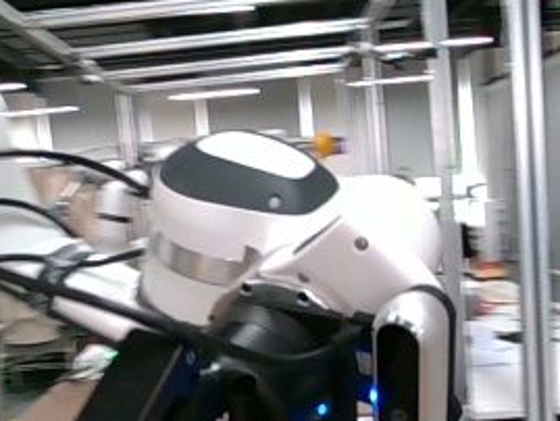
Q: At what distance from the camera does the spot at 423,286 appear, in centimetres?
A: 37.2
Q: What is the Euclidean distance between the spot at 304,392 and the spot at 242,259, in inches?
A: 2.7
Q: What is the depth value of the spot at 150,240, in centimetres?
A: 41.6
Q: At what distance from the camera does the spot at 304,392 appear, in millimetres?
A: 374
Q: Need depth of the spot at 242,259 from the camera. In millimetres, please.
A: 384
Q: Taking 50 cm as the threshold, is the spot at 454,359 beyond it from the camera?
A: No
